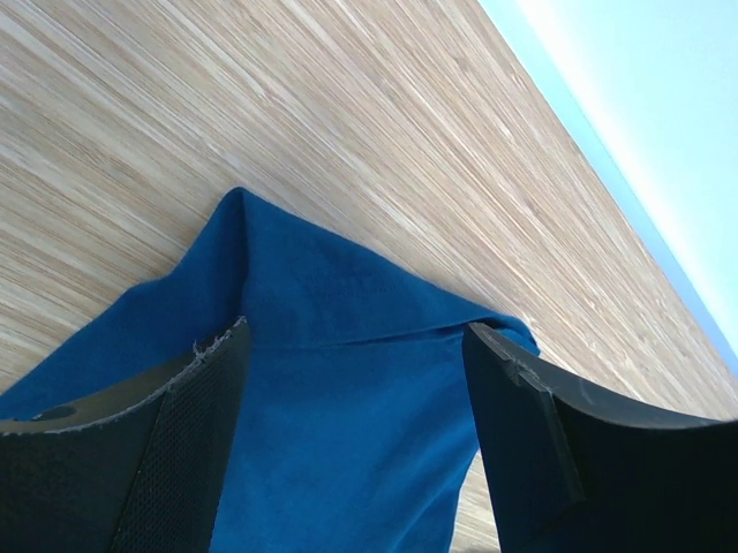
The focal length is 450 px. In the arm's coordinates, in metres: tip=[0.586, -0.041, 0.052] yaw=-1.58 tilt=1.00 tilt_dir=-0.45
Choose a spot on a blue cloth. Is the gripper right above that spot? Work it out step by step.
Blue cloth: pixel (354, 444)
Going straight down, the gripper lands at: (320, 326)
Offset right in the image ~ 0.018 m
Offset up in the image ~ -0.051 m
Image right, in the arm's axes = (cos(yaw), sin(yaw)) = (cos(-1.58), sin(-1.58)) = (-0.009, -1.000)
Image up, in the arm's axes = (-sin(yaw), cos(yaw)) = (1.000, -0.009)
Move = offset right * image right + offset up * image up = 0.018 * (-0.009, -1.000) + (-0.051) * (1.000, -0.009) = (-0.051, -0.018) m
Goal = tip + move = (0.586, -0.041) + (-0.051, -0.018) = (0.535, -0.059) m
Length of the move = sqrt((-0.051)**2 + (-0.018)**2) = 0.054 m
Lined up (within 0.02 m)? 0.054 >= 0.02, so no
